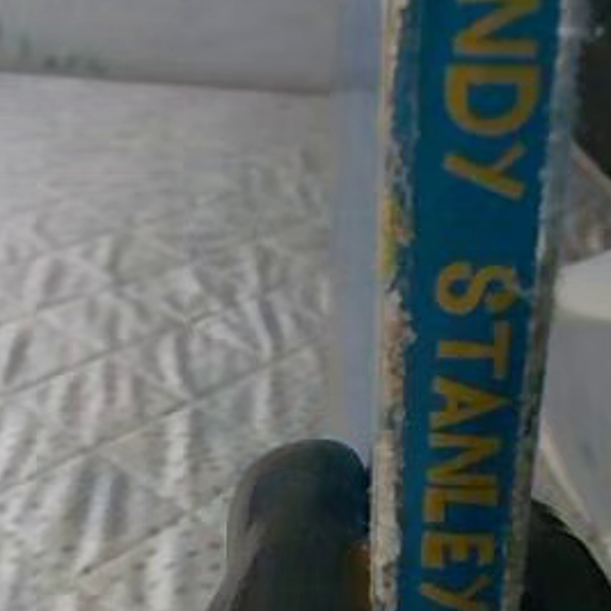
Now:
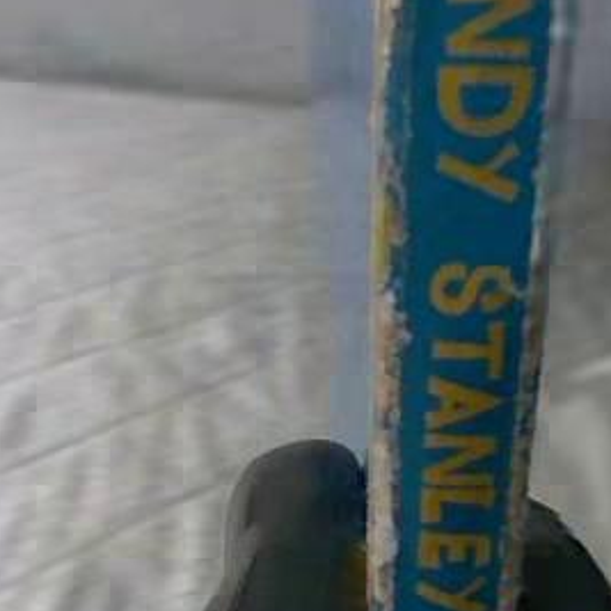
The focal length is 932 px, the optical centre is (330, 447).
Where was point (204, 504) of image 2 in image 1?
[187, 415]
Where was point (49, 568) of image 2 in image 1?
[61, 464]
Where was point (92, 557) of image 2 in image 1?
[96, 454]
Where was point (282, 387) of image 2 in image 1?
[246, 323]
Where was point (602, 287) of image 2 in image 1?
hidden
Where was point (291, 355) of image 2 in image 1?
[253, 297]
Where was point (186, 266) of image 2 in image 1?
[151, 227]
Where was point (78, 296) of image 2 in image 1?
[57, 253]
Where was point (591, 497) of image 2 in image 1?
hidden
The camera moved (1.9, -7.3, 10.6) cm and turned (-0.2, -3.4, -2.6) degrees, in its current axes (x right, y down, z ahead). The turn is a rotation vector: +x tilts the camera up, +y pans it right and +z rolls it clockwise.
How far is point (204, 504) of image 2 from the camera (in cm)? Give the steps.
Match in image 1: (187, 415)
Lens distortion: small
With the camera's turn undone = (187, 415) rotated by (0.2, 3.4, 2.6) degrees = (245, 407)
Parallax in y = 407 − 504 = -97 px
Pixels from centre = 407 − 447 = -40 px
Depth = (focal length × move down − pixels from centre × move ahead) / parallax = (932 × (-7.3) − (-40) × 10.6) / (-97) = (-6803.6 − (-424)) / (-97) = -6379.6 / (-97) = 65.8 cm
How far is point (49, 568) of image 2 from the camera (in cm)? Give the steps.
Match in image 1: (61, 464)
Lens distortion: small
With the camera's turn undone = (61, 464) rotated by (0.2, 3.4, 2.6) degrees = (120, 450)
Parallax in y = 450 − 568 = -118 px
Pixels from centre = 450 − 447 = 3 px
Depth = (focal length × move down − pixels from centre × move ahead) / parallax = (932 × (-7.3) − 3 × 10.6) / (-118) = (-6803.6 − 31.8) / (-118) = -6835.4 / (-118) = 57.9 cm
